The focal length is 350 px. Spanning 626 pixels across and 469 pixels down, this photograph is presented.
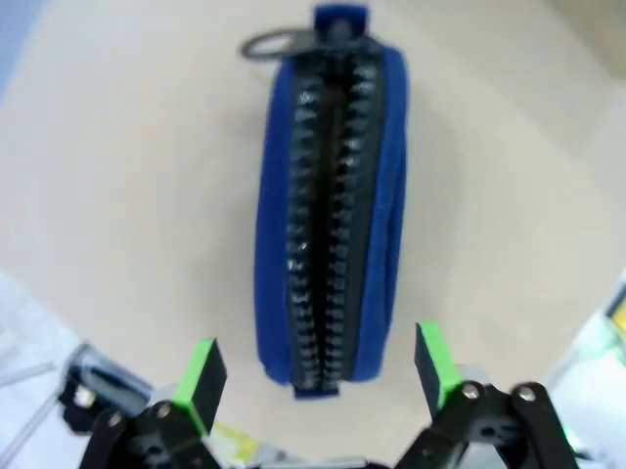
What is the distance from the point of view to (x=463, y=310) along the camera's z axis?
26.9 cm

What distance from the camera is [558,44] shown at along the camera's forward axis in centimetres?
20.7

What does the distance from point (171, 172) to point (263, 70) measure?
98mm

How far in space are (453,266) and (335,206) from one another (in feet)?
0.481

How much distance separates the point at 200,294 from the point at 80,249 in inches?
4.61

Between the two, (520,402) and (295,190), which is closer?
(520,402)

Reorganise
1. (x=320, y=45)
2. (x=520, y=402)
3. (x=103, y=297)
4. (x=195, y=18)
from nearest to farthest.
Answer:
(x=520, y=402), (x=320, y=45), (x=195, y=18), (x=103, y=297)

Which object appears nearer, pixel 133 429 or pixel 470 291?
pixel 133 429

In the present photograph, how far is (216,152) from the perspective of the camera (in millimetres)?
238

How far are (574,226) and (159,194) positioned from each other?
340 millimetres

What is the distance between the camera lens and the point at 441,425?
8.1cm

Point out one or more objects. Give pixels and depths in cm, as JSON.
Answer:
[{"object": "pouch", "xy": [334, 194], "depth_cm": 15.3}]

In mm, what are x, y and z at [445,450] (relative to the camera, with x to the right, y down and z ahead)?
(32, 51, 71)

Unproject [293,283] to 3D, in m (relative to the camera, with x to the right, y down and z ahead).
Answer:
(-0.009, 0.020, 0.159)

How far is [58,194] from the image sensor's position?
247 millimetres

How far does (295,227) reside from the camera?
6.07 inches

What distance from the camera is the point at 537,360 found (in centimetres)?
28.4

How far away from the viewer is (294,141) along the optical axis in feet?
0.484
